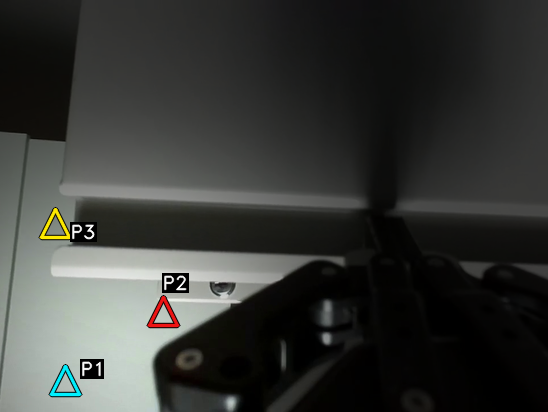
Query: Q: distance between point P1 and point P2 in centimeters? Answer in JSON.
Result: {"answer_cm": 19.9}
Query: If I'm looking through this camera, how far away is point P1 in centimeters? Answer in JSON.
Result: {"answer_cm": 76.6}
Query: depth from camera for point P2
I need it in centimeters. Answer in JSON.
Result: {"answer_cm": 79.7}
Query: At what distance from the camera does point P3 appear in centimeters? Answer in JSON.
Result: {"answer_cm": 81.2}
